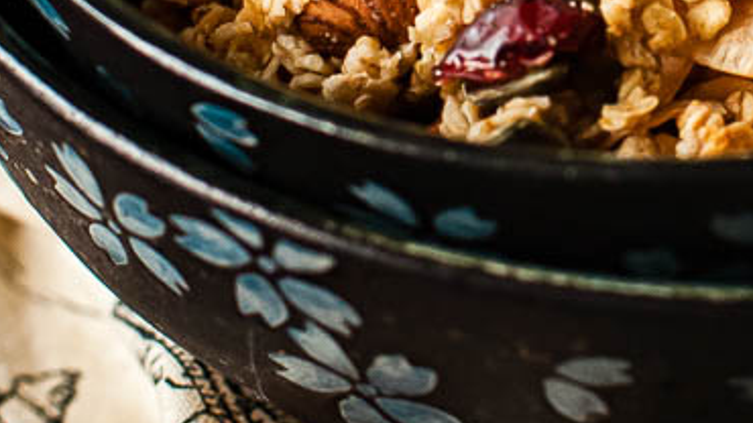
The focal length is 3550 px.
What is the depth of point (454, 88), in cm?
29.9
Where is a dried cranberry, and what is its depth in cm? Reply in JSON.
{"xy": [519, 39], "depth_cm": 29.5}
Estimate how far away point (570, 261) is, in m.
0.284
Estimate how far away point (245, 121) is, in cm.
28.1
